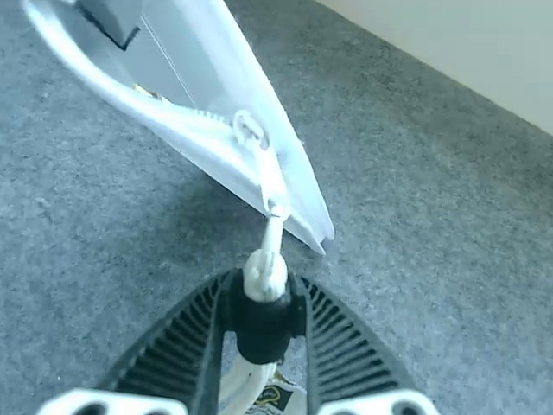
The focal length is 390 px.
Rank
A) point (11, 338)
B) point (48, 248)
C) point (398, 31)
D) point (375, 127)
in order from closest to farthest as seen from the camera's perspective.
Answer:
point (11, 338) < point (48, 248) < point (375, 127) < point (398, 31)

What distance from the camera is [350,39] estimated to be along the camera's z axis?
44.0 centimetres

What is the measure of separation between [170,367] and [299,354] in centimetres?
17.2

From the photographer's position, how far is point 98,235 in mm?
273

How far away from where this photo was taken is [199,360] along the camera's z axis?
0.293 ft

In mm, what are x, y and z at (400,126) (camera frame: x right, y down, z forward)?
(109, -78, 374)

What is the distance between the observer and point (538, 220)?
33.4 centimetres

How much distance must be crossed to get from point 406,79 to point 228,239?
26.7 centimetres

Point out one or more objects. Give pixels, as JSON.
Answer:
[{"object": "slider", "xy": [246, 130]}]

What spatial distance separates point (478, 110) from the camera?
0.40 metres

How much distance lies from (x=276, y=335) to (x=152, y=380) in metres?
0.04

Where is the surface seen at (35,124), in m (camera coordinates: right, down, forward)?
(-0.204, -0.068, 0.318)

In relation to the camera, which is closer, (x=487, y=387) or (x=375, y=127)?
(x=487, y=387)

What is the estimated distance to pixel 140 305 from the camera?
0.821 ft

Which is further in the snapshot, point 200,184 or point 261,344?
point 200,184

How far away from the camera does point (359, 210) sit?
0.31m

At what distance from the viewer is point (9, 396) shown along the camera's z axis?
0.701ft

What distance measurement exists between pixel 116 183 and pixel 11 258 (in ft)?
0.27
